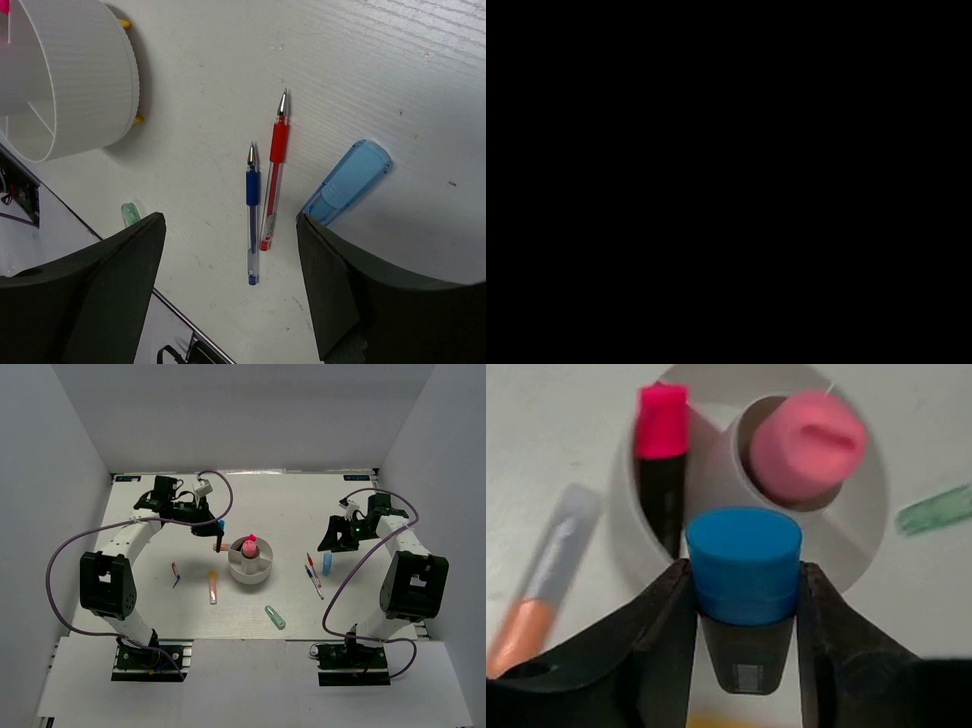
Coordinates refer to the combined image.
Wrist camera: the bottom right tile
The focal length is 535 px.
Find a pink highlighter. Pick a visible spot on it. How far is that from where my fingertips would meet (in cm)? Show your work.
Where the fingertips would meet: pixel (747, 574), depth: about 14.9 cm
Pink highlighter: pixel (808, 449), depth: about 22.0 cm
Ahead = object depth - fingertip depth = 22.0 - 14.9 = 7.1 cm
Right of the fingertips: about 2.3 cm
Down from the fingertips: about -4.4 cm
Total distance = sqrt(ahead^2 + right^2 + down^2) = sqrt(7.1^2 + 2.3^2 + (-4.4)^2) = 8.7 cm
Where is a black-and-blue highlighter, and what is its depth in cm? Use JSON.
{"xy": [743, 544], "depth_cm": 12.8}
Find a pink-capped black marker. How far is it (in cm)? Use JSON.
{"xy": [663, 442], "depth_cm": 24.7}
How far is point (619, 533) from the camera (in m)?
0.285
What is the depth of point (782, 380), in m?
0.318
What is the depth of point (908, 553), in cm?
42.0
